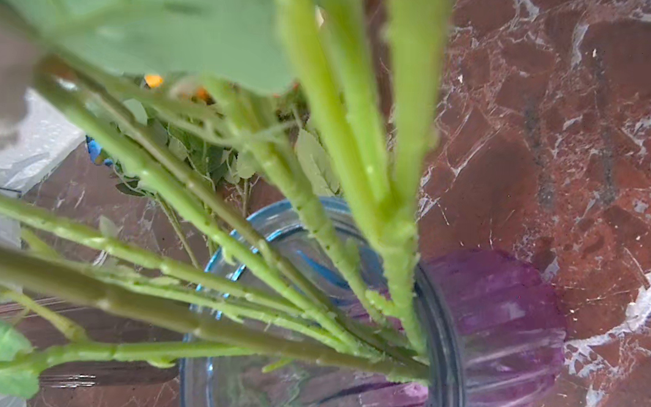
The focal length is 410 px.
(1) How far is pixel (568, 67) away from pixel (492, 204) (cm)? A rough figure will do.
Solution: 11 cm
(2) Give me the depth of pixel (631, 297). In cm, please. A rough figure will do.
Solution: 24 cm
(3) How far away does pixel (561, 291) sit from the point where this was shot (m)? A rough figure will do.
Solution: 0.26 m
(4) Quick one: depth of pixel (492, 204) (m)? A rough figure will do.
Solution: 0.31 m
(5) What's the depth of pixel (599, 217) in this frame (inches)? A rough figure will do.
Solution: 10 in
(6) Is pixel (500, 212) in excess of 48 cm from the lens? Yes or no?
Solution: no
